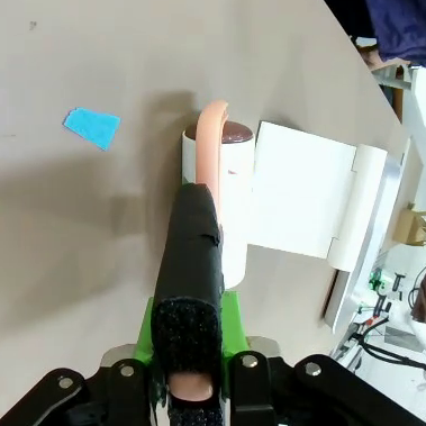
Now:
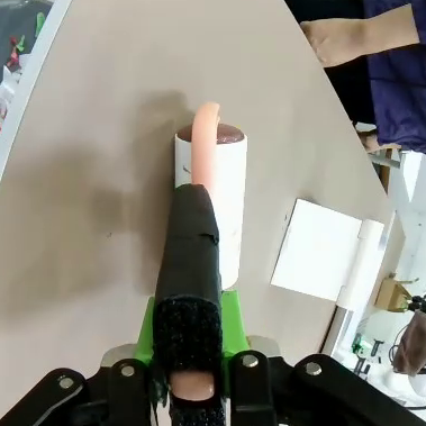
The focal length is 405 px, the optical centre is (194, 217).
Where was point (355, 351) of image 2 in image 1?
[375, 287]
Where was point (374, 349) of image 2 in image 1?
[396, 283]
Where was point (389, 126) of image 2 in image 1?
[391, 35]
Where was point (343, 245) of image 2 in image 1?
[332, 185]
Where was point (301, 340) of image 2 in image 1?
[298, 298]
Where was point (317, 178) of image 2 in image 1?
[293, 96]
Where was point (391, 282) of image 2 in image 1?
[410, 213]
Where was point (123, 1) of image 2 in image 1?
out of view
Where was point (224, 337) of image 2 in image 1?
on the gripper
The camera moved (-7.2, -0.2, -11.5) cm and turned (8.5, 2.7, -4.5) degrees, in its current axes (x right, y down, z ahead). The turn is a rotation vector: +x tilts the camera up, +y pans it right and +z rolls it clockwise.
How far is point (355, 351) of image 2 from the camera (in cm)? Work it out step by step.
Same point in image 1: (375, 287)
Lens distortion: too large to triangulate
Depth ≈ 236.3 cm
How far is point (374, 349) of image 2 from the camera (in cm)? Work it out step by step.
Same point in image 1: (396, 283)
Lens distortion: too large to triangulate
Depth ≈ 265.6 cm
